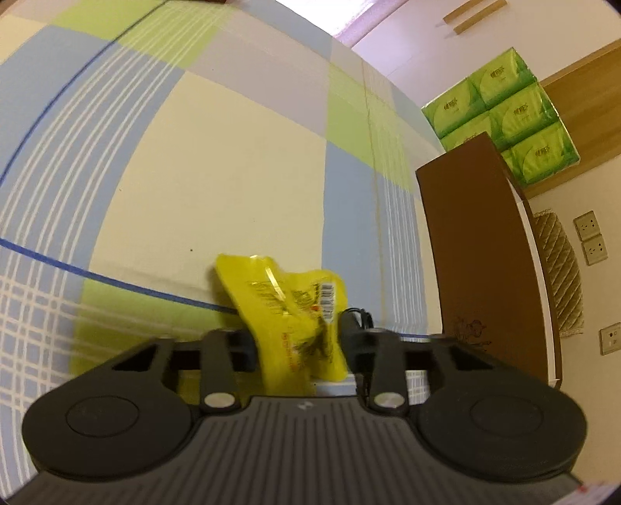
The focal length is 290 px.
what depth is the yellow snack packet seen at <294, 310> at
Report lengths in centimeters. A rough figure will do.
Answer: 14 centimeters
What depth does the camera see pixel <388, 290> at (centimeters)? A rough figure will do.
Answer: 23 centimeters
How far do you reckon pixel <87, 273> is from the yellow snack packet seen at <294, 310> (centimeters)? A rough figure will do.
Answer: 10 centimeters
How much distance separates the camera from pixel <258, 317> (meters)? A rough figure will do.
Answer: 0.13 meters
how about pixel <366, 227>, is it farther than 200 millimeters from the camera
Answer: Yes
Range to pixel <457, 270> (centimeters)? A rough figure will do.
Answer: 28 centimeters
